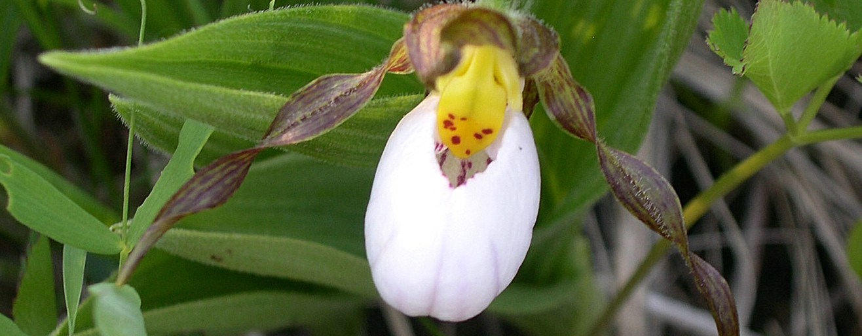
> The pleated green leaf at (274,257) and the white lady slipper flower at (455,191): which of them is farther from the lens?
the pleated green leaf
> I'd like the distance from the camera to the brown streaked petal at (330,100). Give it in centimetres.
13.5 centimetres
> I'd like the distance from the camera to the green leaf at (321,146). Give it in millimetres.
144 millimetres
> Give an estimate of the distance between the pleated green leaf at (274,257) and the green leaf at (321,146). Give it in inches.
0.7 inches
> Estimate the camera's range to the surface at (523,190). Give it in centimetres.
13.1 centimetres
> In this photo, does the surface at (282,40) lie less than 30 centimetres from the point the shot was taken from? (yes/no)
yes
